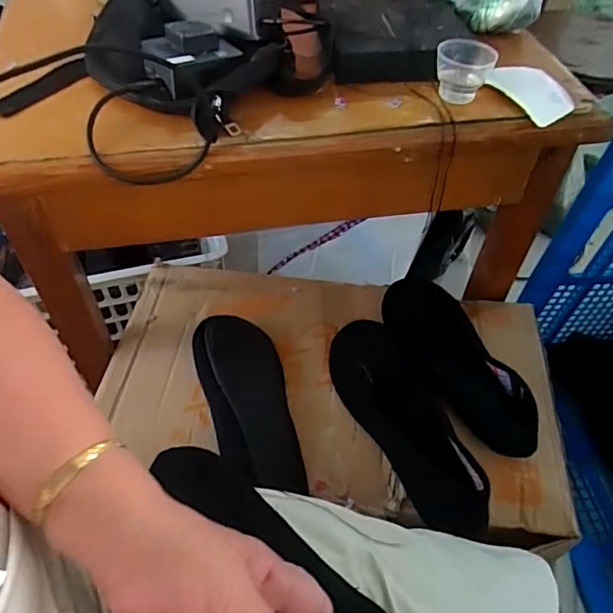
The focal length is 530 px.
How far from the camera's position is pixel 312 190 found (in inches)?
20.51

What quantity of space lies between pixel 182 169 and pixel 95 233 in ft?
0.419

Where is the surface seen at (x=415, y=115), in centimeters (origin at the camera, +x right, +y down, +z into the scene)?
(10.4, -18.3, 50.9)

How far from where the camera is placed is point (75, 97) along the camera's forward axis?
1.624 feet

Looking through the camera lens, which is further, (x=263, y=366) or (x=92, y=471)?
(x=263, y=366)

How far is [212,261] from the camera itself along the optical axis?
81.2 centimetres

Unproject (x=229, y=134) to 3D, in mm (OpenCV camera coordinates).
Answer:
(-69, -156, 479)

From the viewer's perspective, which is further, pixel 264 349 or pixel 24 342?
pixel 264 349

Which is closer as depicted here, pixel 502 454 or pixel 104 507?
pixel 104 507

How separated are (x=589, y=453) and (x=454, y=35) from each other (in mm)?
710

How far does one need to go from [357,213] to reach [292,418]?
24.2 cm

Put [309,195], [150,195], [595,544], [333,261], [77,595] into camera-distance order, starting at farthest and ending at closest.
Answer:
1. [333,261]
2. [595,544]
3. [309,195]
4. [150,195]
5. [77,595]

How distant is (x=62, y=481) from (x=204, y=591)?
3.70 inches

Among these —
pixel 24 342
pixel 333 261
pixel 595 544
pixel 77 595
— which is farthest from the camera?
pixel 333 261

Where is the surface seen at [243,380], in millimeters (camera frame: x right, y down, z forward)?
(-73, 85, 613)

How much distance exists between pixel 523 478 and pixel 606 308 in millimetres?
459

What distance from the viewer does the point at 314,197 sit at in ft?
1.748

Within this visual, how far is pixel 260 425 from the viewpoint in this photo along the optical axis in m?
0.601

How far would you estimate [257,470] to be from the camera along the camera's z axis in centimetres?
58.7

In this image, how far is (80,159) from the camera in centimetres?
45.3

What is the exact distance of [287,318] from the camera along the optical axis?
69.5cm

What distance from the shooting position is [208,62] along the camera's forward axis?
49.1cm

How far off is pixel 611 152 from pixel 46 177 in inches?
24.96
